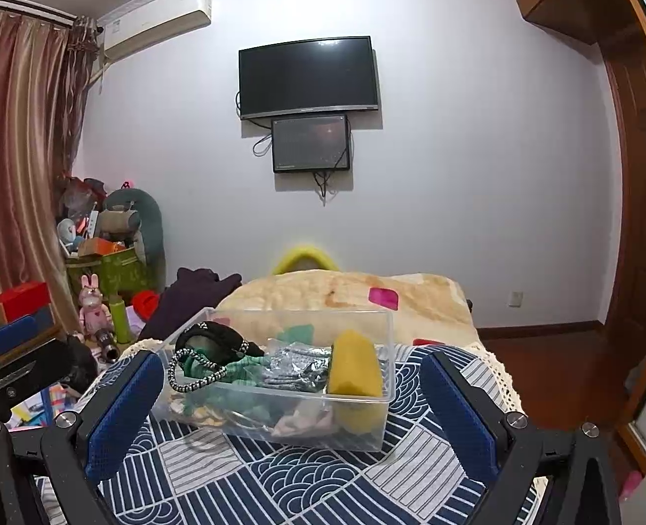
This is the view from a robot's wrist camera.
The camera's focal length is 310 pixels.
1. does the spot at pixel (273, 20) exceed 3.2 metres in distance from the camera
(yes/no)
no
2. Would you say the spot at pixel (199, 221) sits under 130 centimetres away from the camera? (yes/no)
no
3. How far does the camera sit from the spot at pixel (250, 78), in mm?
1407 millimetres
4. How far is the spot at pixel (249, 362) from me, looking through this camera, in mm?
296 millimetres
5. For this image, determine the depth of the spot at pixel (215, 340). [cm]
30.5 centimetres
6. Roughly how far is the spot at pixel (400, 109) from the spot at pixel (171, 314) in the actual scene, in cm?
142.1 centimetres
